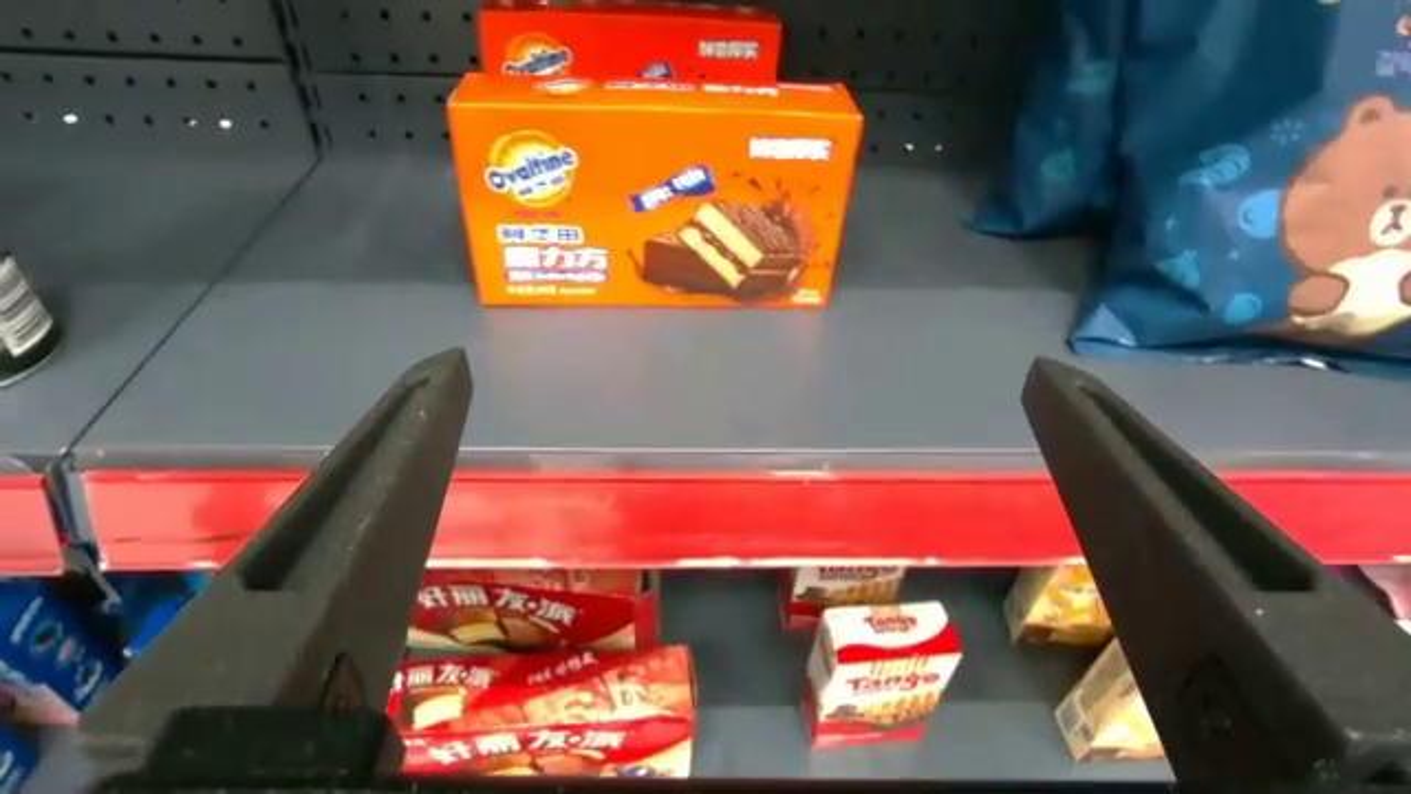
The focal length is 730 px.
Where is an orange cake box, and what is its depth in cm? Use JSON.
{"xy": [653, 190], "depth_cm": 31.7}
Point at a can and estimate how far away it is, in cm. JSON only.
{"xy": [40, 338], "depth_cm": 31.0}
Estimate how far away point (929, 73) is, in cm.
47.2
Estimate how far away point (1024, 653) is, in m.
0.634
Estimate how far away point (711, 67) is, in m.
0.419
